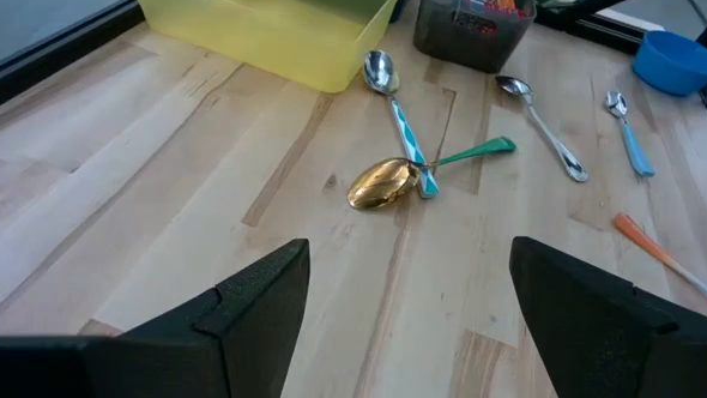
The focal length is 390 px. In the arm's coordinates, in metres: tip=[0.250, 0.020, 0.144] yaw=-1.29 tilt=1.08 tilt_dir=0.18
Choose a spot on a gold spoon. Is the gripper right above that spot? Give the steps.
Gold spoon: pixel (388, 180)
Where the gripper would land: (343, 394)
Error right in the image ≈ 0.026 m
Error up in the image ≈ 0.158 m
Image right, in the arm's axes = (cos(yaw), sin(yaw)) = (cos(-1.29), sin(-1.29)) = (0.277, -0.961)
Image up, in the arm's axes = (-sin(yaw), cos(yaw)) = (0.961, 0.277)
Move = error right × image right + error up × image up = 0.026 × (0.277, -0.961) + 0.158 × (0.961, 0.277) = (0.159, 0.019) m
New position = tip + move = (0.250, 0.020) + (0.159, 0.019) = (0.409, 0.039) m
Distance to move = √(0.159² + 0.019²) = 0.160 m
Lined up (within 0.02 m)? 0.160 ≥ 0.02, so no
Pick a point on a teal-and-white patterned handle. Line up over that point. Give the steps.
Teal-and-white patterned handle: pixel (428, 186)
Where the gripper would land: (343, 394)
Error right in the image ≈ 0.062 m
Error up in the image ≈ 0.164 m
Image right, in the arm's axes = (cos(yaw), sin(yaw)) = (cos(-1.29), sin(-1.29)) = (0.277, -0.961)
Image up, in the arm's axes = (-sin(yaw), cos(yaw)) = (0.961, 0.277)
Move = error right × image right + error up × image up = 0.062 × (0.277, -0.961) + 0.164 × (0.961, 0.277) = (0.175, -0.014) m
New position = tip + move = (0.250, 0.020) + (0.175, -0.014) = (0.425, 0.006) m
Distance to move = √(0.175² + (-0.014)²) = 0.176 m
Lined up before moving (within 0.02 m)? 0.176 ≥ 0.02, so no
